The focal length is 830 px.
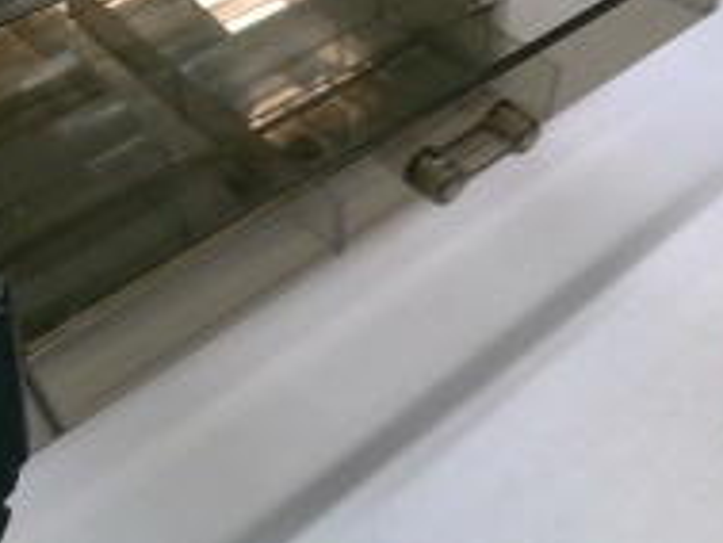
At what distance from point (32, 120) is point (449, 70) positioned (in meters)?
0.164

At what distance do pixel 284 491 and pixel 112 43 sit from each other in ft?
0.422

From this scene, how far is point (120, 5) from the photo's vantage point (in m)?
0.214

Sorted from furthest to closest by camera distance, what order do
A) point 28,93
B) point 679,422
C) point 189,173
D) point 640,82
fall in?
point 640,82 > point 189,173 > point 679,422 > point 28,93

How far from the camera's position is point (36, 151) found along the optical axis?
0.220 meters

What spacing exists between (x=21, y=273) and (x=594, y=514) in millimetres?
172

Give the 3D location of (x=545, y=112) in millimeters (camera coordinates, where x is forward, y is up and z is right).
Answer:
(218, 41, 47)

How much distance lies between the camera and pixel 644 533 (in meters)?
0.212

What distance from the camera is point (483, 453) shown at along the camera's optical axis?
0.749ft

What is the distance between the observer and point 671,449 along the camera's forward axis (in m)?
0.227

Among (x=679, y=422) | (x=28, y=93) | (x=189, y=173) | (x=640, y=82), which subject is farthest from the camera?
(x=640, y=82)

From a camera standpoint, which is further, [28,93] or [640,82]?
[640,82]

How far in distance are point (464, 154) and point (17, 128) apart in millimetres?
117

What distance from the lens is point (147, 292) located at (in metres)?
0.151

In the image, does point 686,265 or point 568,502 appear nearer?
point 568,502

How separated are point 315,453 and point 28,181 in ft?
0.360

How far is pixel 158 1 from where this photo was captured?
8.70 inches

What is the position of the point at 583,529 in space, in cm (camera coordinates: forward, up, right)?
(21.2, -6.4, 5.5)

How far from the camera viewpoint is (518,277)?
10.69 inches

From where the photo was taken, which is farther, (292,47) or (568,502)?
(292,47)

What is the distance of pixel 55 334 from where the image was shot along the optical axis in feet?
0.458

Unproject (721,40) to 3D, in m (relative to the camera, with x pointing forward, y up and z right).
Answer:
(0.359, 0.097, 0.150)

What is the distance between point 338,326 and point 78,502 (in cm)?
9.2
